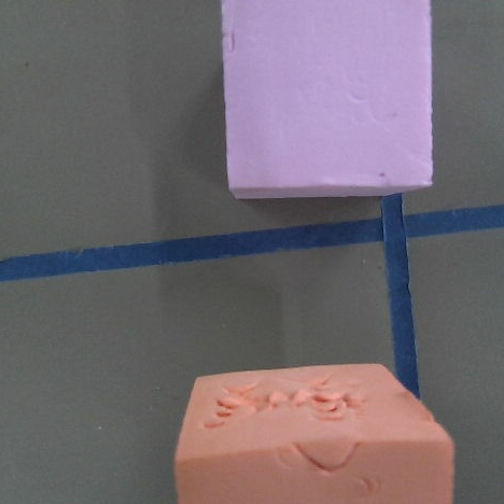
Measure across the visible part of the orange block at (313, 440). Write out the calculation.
Physical span: about 6.2 cm
Edges: (179, 440), (450, 440)
Apparent span = 450 - 179 = 271 px
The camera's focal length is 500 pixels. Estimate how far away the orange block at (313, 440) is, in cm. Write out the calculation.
Distance from the camera = focal length * physical span / apparent span = 500 * 6.2 / 271 = 11.4 cm
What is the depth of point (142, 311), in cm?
20.9
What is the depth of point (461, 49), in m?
0.207
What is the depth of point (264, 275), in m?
0.210
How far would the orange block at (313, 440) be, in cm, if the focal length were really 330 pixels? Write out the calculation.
Distance from the camera = focal length * physical span / apparent span = 330 * 6.2 / 271 = 7.5 cm
